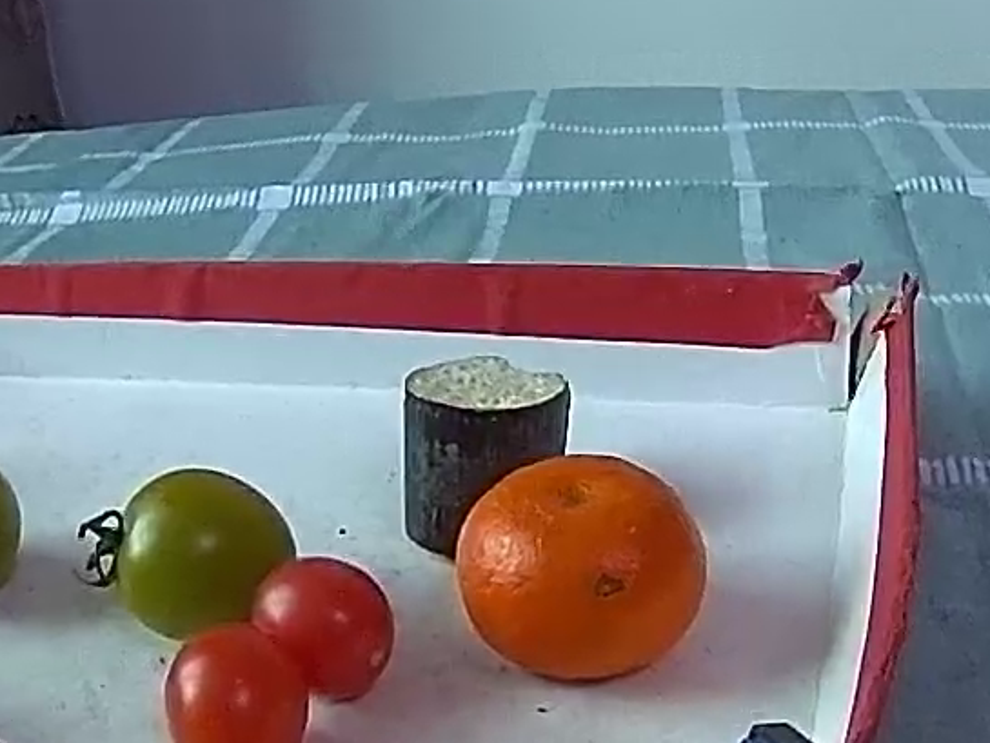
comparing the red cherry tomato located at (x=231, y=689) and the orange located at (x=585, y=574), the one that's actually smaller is the red cherry tomato.
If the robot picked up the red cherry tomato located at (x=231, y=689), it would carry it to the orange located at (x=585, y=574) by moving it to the right in the frame.
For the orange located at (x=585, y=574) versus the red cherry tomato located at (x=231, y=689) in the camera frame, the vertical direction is up.
